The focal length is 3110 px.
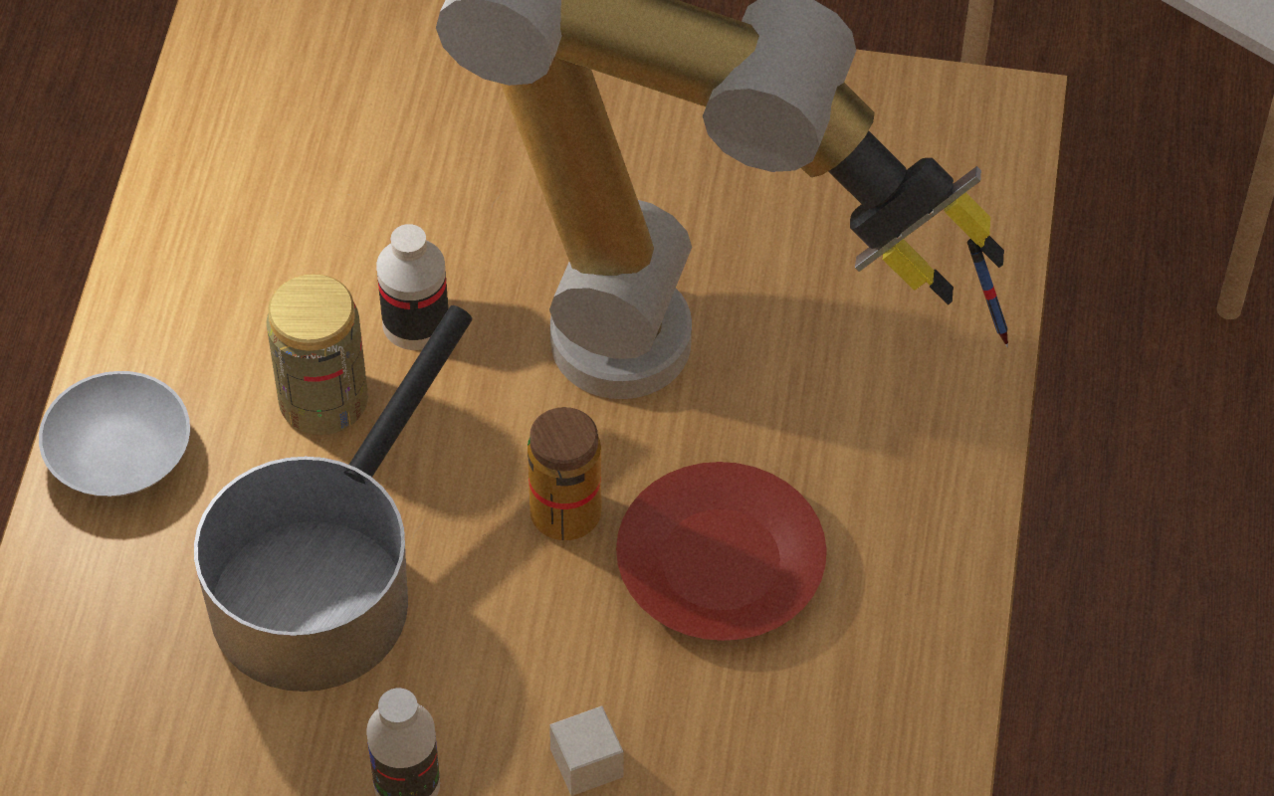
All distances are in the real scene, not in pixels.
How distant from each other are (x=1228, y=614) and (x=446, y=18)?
1.354 meters

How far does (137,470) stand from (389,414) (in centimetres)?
24.4

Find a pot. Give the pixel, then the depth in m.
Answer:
(316, 552), 2.608 m

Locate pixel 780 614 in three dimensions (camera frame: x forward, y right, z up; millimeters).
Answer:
(2562, 119, -178)

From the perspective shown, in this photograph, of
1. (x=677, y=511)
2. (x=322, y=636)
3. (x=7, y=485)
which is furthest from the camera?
(x=7, y=485)

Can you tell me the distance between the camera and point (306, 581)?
8.503ft

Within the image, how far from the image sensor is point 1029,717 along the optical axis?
327.2 centimetres

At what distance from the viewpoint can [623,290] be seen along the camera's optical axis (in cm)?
259.7

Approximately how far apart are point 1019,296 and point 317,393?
63.5cm

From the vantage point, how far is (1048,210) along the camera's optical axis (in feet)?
9.271

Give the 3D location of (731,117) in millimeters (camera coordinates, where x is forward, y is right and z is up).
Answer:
(2397, 73, 216)

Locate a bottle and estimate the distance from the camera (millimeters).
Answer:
[411, 288], 2661 millimeters

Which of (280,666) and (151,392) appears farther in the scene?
(151,392)

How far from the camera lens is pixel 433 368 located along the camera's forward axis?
2.586 m

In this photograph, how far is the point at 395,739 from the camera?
2.391m

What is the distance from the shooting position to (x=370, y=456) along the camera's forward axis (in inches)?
100.50

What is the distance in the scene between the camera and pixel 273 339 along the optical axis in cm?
259.0

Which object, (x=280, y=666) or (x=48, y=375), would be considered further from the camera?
(x=48, y=375)

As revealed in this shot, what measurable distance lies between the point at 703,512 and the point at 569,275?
0.231 m
